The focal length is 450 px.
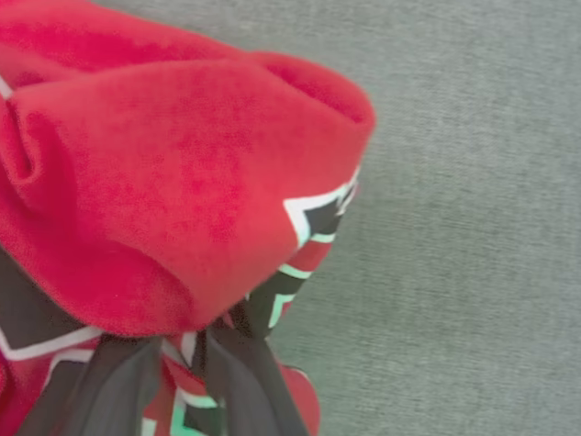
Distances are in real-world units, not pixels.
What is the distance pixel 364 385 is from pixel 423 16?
0.132 meters

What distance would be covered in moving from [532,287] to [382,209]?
5.9cm

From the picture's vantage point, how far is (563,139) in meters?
0.190

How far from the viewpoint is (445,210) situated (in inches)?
6.81

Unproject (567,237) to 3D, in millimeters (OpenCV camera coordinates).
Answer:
(95, 6, 186)

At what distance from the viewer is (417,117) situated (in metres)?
0.173

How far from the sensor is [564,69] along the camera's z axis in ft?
0.635

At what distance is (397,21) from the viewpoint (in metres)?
0.175

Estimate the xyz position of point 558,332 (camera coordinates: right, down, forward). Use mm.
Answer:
(89, 39, 181)

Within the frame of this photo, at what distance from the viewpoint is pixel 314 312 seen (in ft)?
0.514

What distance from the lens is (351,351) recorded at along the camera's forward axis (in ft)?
0.523

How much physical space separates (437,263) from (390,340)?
0.030 m

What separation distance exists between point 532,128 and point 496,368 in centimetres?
8.6

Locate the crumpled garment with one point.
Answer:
(106,181)

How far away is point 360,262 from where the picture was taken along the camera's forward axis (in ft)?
0.533
